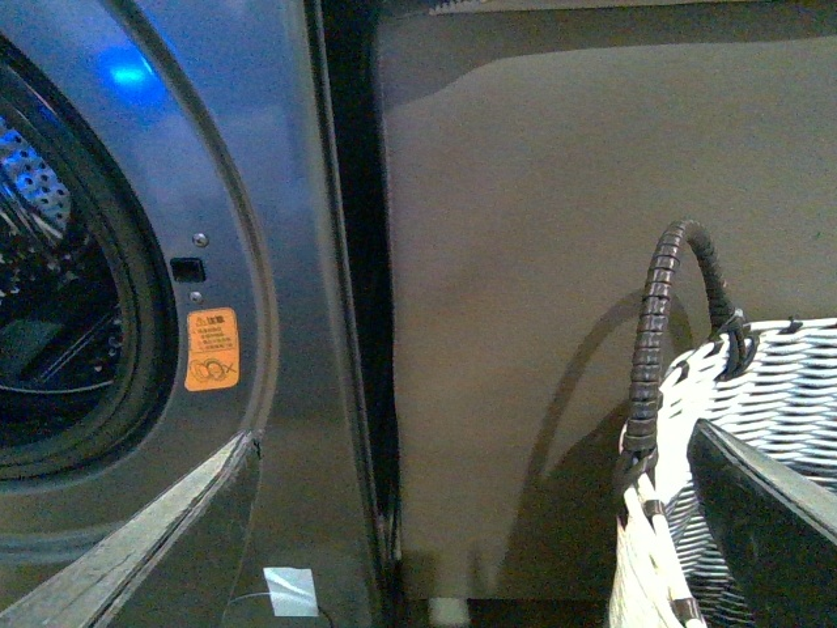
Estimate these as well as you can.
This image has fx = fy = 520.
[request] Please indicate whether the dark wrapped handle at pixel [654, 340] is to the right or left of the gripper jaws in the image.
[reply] right
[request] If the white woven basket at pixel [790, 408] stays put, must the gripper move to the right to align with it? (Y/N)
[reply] Y
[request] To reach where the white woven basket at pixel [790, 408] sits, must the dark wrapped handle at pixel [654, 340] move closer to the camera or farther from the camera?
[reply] farther
